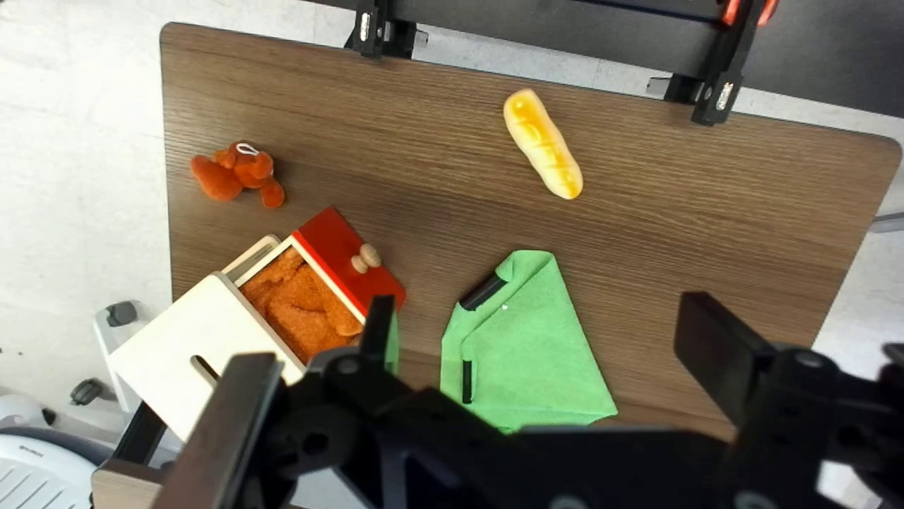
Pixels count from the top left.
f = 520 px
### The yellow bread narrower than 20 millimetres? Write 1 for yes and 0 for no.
0

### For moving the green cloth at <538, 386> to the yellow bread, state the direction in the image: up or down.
Up

